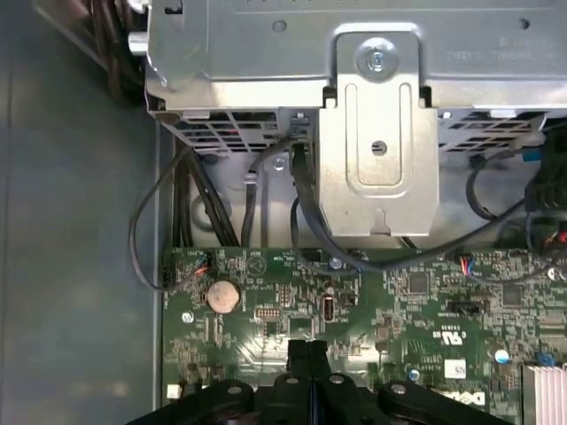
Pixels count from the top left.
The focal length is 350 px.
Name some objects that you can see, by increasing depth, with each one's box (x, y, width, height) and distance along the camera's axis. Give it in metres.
silver metal bracket: [317, 32, 122, 204]; 0.142 m
black cable: [292, 146, 232, 127]; 0.154 m
black cable: [241, 137, 59, 110]; 0.197 m
black cable: [466, 148, 74, 72]; 0.208 m
black cable: [128, 146, 65, 146]; 0.208 m
black plastic connector: [447, 300, 40, 16]; 0.214 m
black cable: [466, 267, 82, 17]; 0.216 m
green circuit board: [163, 248, 404, 176]; 0.219 m
black cable: [290, 198, 69, 79]; 0.222 m
black cable: [186, 149, 53, 97]; 0.236 m
black cable: [171, 161, 12, 86]; 0.236 m
silver metal bracket: [243, 173, 15, 13]; 0.237 m
black cable: [178, 161, 15, 87]; 0.238 m

